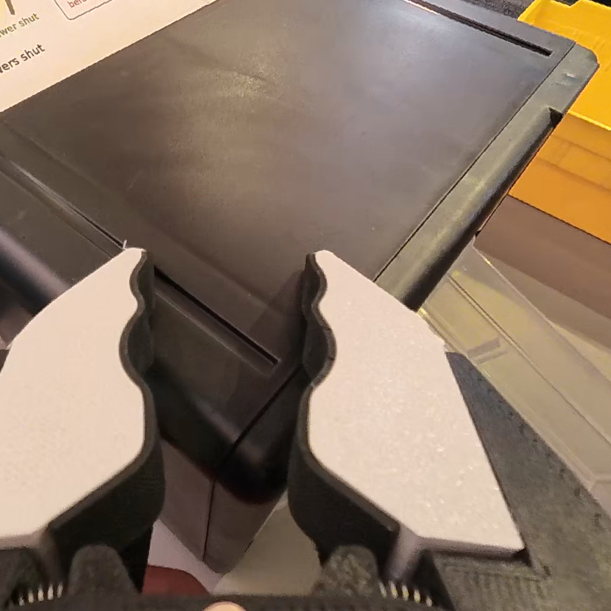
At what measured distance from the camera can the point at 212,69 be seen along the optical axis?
0.640ft

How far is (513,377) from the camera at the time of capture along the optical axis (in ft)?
1.33

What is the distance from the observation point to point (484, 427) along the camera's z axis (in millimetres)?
82

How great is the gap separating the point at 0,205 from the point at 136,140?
52 mm

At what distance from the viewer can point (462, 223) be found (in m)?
0.17

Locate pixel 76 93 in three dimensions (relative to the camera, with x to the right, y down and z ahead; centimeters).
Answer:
(-9.0, -8.2, 17.4)

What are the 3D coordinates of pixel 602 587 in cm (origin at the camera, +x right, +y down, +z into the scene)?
(3.3, 3.3, 6.4)

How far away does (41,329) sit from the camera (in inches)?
3.52

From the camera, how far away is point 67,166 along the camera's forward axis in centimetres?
15.2

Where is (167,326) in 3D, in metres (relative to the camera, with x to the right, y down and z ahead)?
(-0.039, 0.005, 0.127)

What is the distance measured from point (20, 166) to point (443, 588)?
0.536ft

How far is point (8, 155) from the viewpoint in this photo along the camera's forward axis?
5.92 inches

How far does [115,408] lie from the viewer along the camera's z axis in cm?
7.5

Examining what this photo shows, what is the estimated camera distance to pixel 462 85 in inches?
8.48
